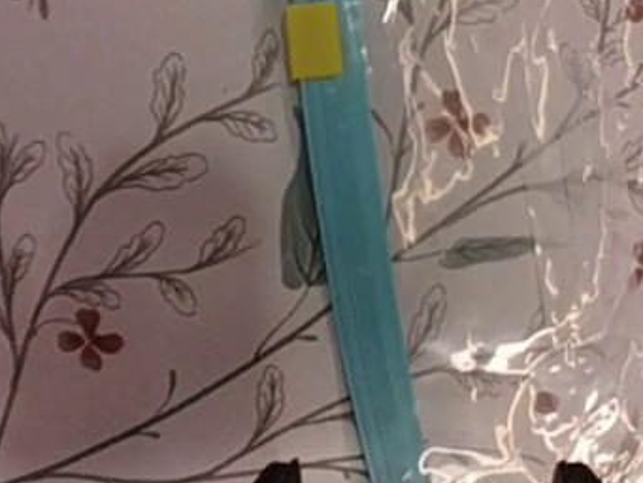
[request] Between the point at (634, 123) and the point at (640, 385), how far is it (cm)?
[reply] About 6.7 cm.
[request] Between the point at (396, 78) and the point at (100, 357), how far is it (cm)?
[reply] About 8.2 cm.
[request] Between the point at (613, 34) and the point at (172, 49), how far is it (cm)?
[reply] About 10.1 cm.
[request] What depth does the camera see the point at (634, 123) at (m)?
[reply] About 0.140 m.
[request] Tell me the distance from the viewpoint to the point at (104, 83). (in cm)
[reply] About 11.8 cm.
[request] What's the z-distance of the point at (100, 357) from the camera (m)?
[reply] About 0.123 m.
